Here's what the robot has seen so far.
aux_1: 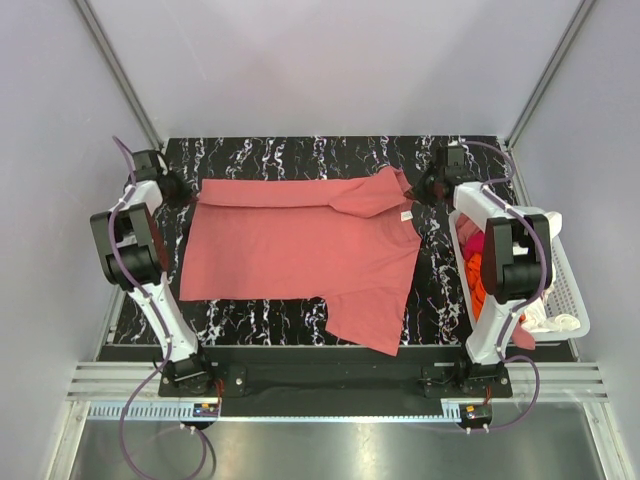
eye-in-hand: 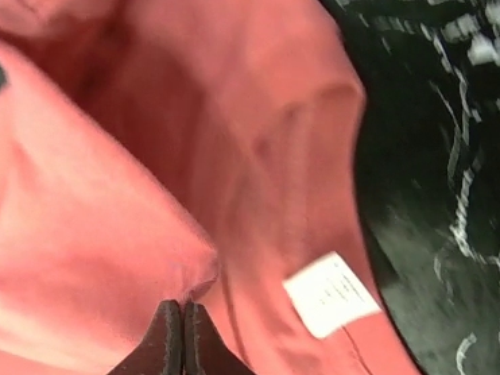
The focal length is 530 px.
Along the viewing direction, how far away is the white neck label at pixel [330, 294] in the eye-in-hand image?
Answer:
20.5 cm
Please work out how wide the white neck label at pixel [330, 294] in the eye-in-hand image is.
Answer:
2.8 cm
